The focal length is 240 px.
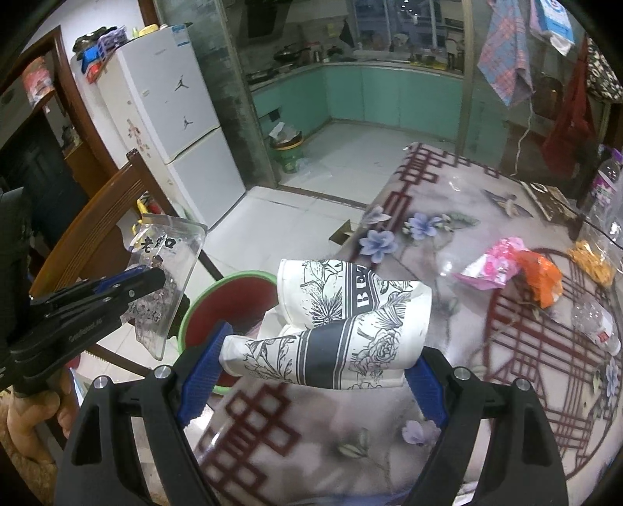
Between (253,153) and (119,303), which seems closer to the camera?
(119,303)

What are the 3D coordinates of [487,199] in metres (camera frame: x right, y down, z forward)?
(0.368, -0.132, 0.391)

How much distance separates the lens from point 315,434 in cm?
21.9

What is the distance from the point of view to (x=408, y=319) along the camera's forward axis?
8.3cm

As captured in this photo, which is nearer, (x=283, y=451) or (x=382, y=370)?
(x=382, y=370)

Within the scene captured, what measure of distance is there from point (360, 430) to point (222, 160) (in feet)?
5.637

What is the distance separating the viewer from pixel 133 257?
0.183m

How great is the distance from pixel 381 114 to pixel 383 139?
38.5 centimetres

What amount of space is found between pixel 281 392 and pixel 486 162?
124.1 cm

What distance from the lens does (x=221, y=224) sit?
5.447 feet

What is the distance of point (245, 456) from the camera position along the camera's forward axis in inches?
8.17

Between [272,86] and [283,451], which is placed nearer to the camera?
[283,451]

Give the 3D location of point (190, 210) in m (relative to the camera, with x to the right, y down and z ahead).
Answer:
(-0.840, -0.360, 1.472)

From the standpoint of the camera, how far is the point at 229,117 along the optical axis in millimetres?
1418

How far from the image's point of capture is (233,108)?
1.343 m

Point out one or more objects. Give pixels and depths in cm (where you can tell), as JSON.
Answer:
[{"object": "pink wrapper", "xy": [495, 268], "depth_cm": 26.0}, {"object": "fridge", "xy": [171, 128], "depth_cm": 105.5}, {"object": "bin", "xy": [218, 303], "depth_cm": 49.6}, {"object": "clear plastic bottle", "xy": [596, 323]}, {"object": "flower-patterned table", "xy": [467, 331], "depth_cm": 25.7}, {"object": "orange wrapper", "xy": [545, 280]}]

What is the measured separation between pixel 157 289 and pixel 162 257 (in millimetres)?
29

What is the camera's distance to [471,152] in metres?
0.866
